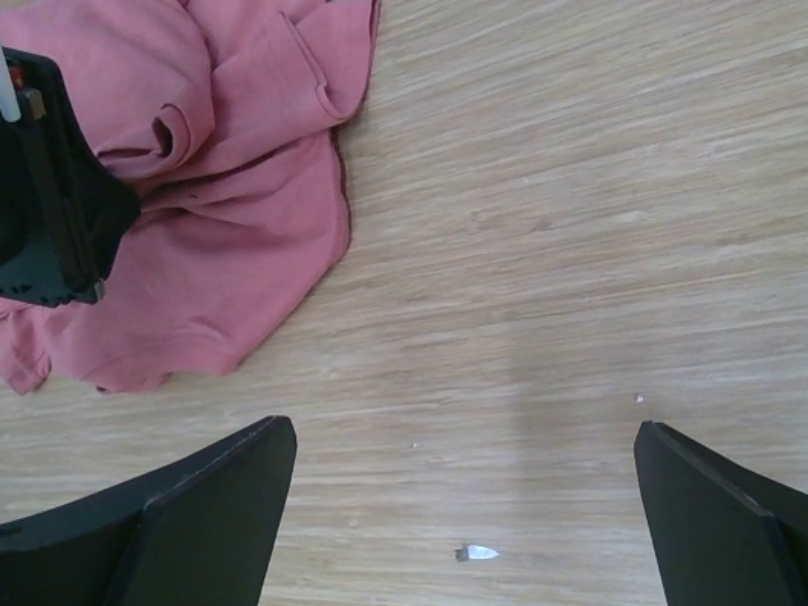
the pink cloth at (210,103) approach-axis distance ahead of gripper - 22.4 cm
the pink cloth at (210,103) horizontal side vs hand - Left
